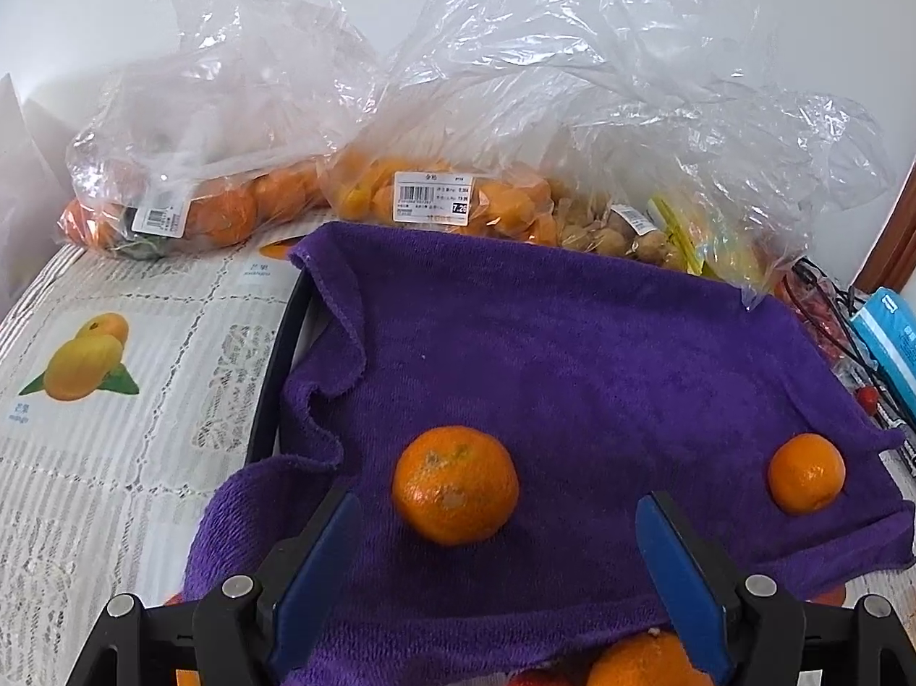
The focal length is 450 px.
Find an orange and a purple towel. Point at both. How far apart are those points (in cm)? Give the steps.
Orange: pixel (456, 482), depth ≈ 13.8 cm
Purple towel: pixel (621, 381), depth ≈ 23.8 cm
Gap across the image ≈ 8.7 cm
Depth gap = 23.8 − 13.8 = 10.0 cm
Distance = √(gap across the image² + depth gap²) = √(8.7² + 10.0²) = 13.3 cm
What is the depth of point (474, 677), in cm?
12.5
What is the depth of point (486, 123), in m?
0.244
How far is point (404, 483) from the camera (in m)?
0.141
